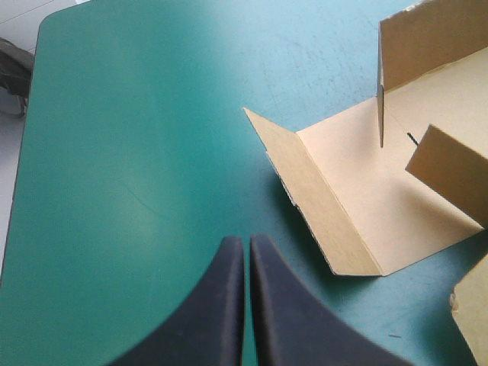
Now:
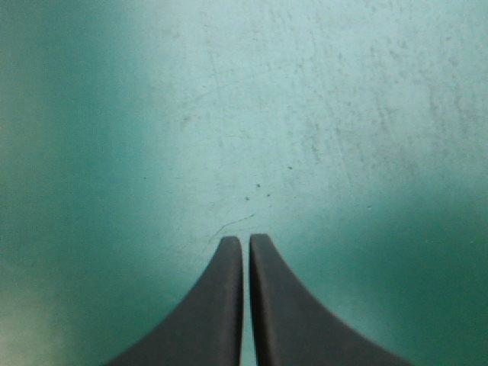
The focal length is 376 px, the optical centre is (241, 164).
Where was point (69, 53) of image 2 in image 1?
[187, 104]
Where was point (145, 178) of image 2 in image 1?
[234, 163]
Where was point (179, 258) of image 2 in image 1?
[259, 207]
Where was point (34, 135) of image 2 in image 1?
[171, 150]
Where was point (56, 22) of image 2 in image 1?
[179, 89]
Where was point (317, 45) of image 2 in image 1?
[344, 62]
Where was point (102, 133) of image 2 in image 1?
[208, 143]
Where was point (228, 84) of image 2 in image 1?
[283, 100]
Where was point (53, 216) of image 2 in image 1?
[184, 191]
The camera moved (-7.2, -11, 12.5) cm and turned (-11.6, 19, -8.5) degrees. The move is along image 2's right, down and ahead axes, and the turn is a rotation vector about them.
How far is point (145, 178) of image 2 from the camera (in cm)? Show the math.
Same point in image 1: (234, 163)
Lens distortion: small
Corrected for the turn = (234, 163) rotated by (11.6, -19, 8.5) degrees = (108, 72)
Shift in y = 72 - 178 = -106 px
Pixels from centre = 72 - 164 = -92 px
Depth = (focal length * move down - pixels from centre * move ahead) / shift = (376 * (-11) - (-92) * 12.5) / (-106) = (-4136 - (-1150)) / (-106) = -2986 / (-106) = 28.2 cm
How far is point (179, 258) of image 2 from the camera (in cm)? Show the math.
Same point in image 1: (259, 207)
Lens distortion: small
Corrected for the turn = (259, 207) rotated by (11.6, -19, 8.5) degrees = (130, 123)
Shift in y = 123 - 258 = -135 px
Pixels from centre = 123 - 164 = -41 px
Depth = (focal length * move down - pixels from centre * move ahead) / shift = (376 * (-11) - (-41) * 12.5) / (-135) = (-4136 - (-512.5)) / (-135) = -3623.5 / (-135) = 26.8 cm
